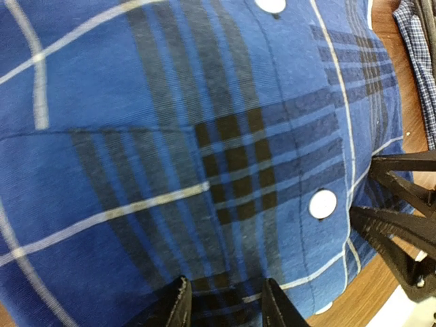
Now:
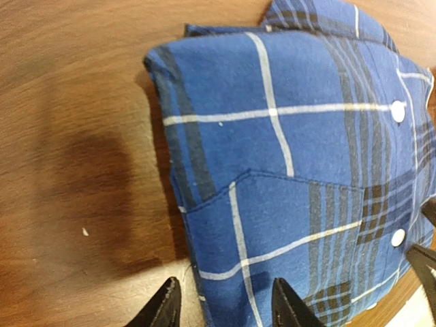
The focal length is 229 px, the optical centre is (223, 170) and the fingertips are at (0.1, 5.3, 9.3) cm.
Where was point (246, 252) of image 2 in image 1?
[16, 238]
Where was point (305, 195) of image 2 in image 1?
[69, 152]
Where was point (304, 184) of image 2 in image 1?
[61, 135]
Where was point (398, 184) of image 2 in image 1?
[295, 112]
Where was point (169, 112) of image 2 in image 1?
out of view
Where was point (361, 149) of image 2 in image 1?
[173, 61]
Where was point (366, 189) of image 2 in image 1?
[199, 126]
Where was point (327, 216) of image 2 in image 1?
[121, 180]
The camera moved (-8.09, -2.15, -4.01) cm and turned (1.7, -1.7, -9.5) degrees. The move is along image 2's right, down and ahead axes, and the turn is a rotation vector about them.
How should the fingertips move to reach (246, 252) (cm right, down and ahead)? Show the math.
Match in image 1: (16, 238)
Lens distortion: too large to triangulate
Estimated depth ≈ 9.4 cm
Right of the camera = (x - centre x) × depth / focal length = (246 - 223) × 9.4 / 229 = 0.9 cm
Down from the camera = (y - centre y) × depth / focal length = (252 - 170) × 9.4 / 229 = 3.4 cm
From the fingertips = (right, down, depth) - fingertips = (0.9, 3.4, 9.4) - (0.1, 5.3, 9.3) = (0.8, -1.9, 0.1) cm
Would the fingertips close on that exact spot? maybe
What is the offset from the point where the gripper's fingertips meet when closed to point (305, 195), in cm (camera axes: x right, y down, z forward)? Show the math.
Match in image 1: (69, 152)
Lens distortion: large, but it has little effect on this depth
With the camera's turn undone = (69, 152) rotated by (-1.7, 1.7, 9.5) degrees = (84, 135)
Parallax in x = 84 - 305 = -221 px
Pixels from centre = 84 - 223 = -139 px
Depth = (focal length × move right - pixels from centre × move ahead) / parallax = (229 × (-8.09) - (-139) × (-4.01)) / (-221) = (-1852.61 - 557.39) / (-221) = -2410 / (-221) = 10.9 cm
Right of the camera ≈ 4.1 cm
Down from the camera ≈ 1.3 cm
From the fingertips = (right, down, depth) - fingertips = (4.1, 1.3, 10.9) - (0.1, 5.3, 9.3) = (4.0, -4.0, 1.6) cm
Would the fingertips close on that exact spot? no
